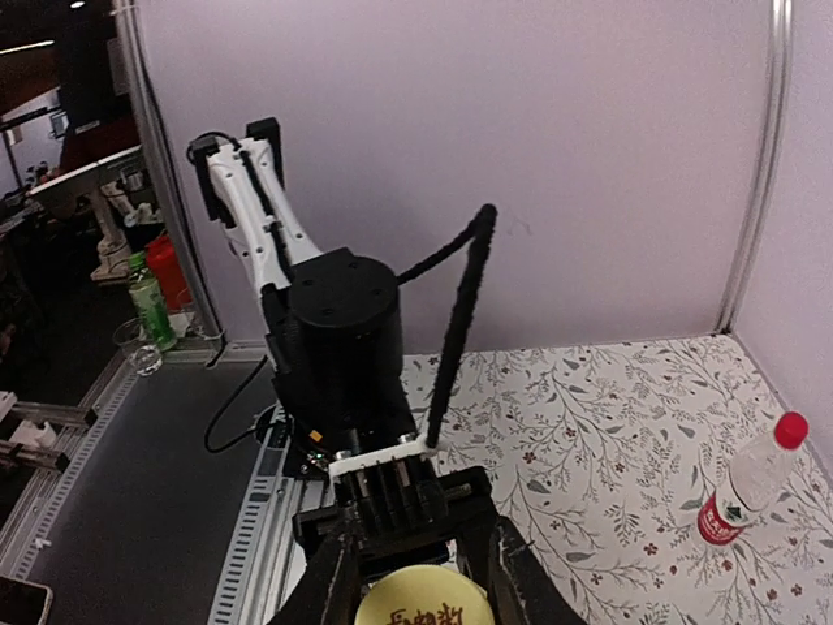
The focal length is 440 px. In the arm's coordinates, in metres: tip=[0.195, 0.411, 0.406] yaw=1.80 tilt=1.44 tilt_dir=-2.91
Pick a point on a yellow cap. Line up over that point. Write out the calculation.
Yellow cap: pixel (423, 603)
Where the gripper would land: below the picture
Offset right in the picture ~ 0.000 m
Offset up in the picture ~ -0.017 m (measured parallel to the ground, though from here the point appears above the landing spot)
Picture right, in the arm's axes = (cos(yaw), sin(yaw)) = (cos(1.80), sin(1.80)) = (-0.227, 0.974)
Picture up, in the arm's axes = (-sin(yaw), cos(yaw)) = (-0.974, -0.227)
Move = offset right * picture right + offset up * picture up = 0.000 * (-0.227, 0.974) + (-0.017) * (-0.974, -0.227) = (0.017, 0.004) m
New position = tip + move = (0.195, 0.411) + (0.017, 0.004) = (0.212, 0.415) m
Distance to move = sqrt(0.017**2 + 0.004**2) = 0.017 m
Already lined up (within 0.02 m)? 0.017 < 0.02, so yes
